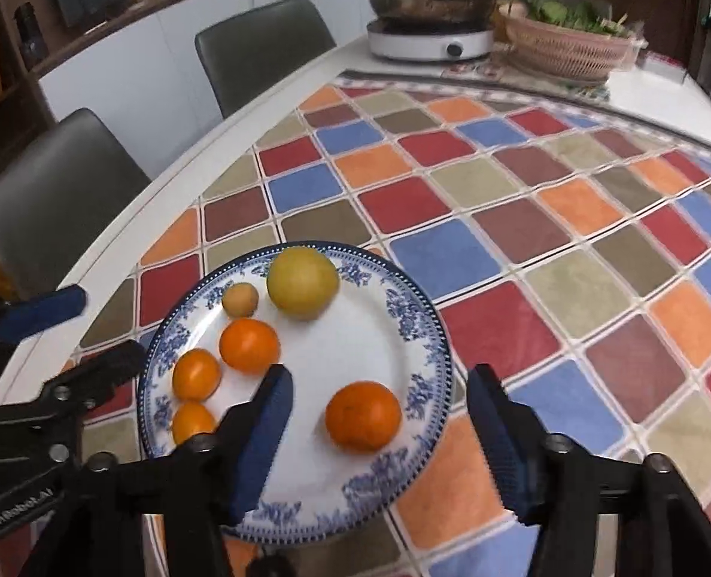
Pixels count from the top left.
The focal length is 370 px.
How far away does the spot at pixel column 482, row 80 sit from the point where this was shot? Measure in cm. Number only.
50

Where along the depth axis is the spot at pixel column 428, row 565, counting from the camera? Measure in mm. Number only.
154

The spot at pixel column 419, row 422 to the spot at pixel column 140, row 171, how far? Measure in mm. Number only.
809

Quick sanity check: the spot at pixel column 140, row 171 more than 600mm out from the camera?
Yes

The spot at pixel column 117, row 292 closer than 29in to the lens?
Yes

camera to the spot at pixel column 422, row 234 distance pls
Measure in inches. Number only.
12

